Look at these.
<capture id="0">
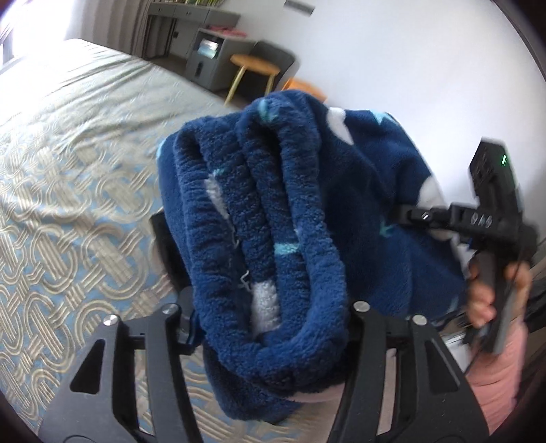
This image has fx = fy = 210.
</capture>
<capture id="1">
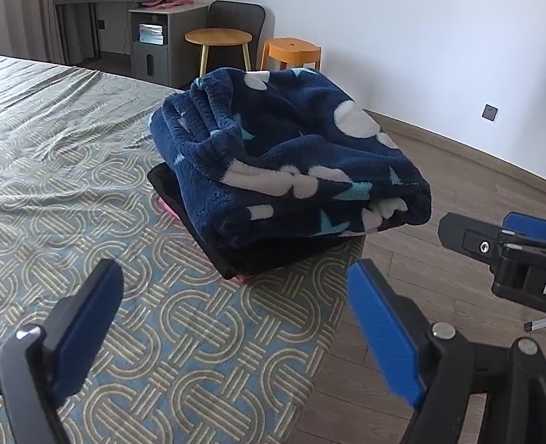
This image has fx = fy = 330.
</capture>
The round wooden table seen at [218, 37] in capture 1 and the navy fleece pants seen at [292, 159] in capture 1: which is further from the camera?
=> the round wooden table
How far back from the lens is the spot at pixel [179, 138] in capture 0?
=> approximately 9.0 centimetres
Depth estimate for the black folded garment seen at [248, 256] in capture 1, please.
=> approximately 29.7 centimetres
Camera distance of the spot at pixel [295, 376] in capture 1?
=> approximately 27.0 centimetres
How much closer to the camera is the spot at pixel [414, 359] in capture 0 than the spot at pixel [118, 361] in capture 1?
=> 20.4 centimetres
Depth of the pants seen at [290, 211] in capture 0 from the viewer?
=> approximately 8.3 centimetres
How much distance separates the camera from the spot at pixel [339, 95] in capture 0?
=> approximately 138.0 centimetres
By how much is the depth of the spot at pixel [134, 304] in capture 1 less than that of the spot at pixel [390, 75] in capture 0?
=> 77.1 centimetres
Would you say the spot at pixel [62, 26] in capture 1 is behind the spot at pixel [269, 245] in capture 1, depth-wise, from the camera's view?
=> yep
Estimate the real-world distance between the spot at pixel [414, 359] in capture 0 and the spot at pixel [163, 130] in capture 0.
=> approximately 42.3 centimetres
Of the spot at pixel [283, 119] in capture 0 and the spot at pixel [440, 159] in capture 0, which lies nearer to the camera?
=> the spot at pixel [283, 119] in capture 0
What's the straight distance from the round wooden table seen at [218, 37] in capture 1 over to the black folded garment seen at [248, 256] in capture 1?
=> approximately 176.6 centimetres
